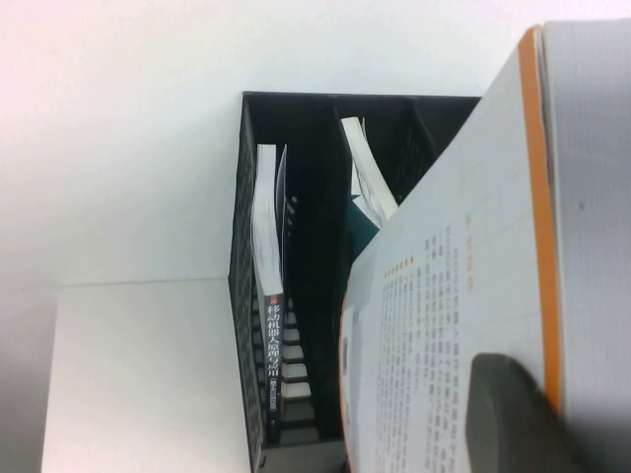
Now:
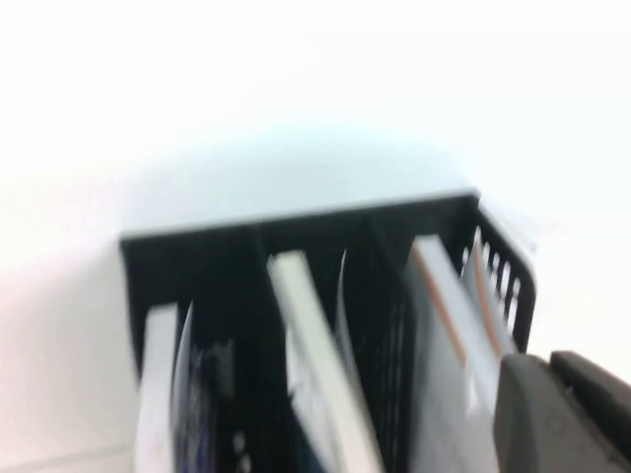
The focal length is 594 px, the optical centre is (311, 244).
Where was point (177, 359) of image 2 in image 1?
[278, 173]
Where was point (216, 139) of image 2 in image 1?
[317, 26]
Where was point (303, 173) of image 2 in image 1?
[372, 61]
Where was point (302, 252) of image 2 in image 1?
[362, 118]
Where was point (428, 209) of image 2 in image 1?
[459, 102]
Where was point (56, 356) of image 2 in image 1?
[176, 184]
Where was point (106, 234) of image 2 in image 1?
[231, 89]
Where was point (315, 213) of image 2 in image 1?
[377, 94]
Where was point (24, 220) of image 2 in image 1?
[180, 70]
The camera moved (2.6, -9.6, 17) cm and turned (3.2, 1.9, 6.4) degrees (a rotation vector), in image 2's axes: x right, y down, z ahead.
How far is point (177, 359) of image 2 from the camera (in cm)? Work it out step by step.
In image 1: (278, 173)
Lens distortion: small
Corrected for the turn = (278, 173) rotated by (-3.2, -1.9, -6.4) degrees = (253, 211)
Disparity in y = 211 - 359 = -148 px
Pixels from centre = 211 - 244 = -33 px
Depth = (focal length · move down - pixels from centre · move ahead) / disparity = (594 · (-9.6) - (-33) · 17) / (-148) = (-5702.4 - (-561)) / (-148) = -5141.4 / (-148) = 34.7 cm
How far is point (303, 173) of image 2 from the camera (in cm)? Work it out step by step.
In image 1: (372, 61)
Lens distortion: small
Corrected for the turn = (372, 61) rotated by (-3.2, -1.9, -6.4) degrees = (333, 93)
Disparity in y = 93 - 173 = -80 px
Pixels from centre = 93 - 244 = -151 px
Depth = (focal length · move down - pixels from centre · move ahead) / disparity = (594 · (-9.6) - (-151) · 17) / (-80) = (-5702.4 - (-2567)) / (-80) = -3135.4 / (-80) = 39.2 cm
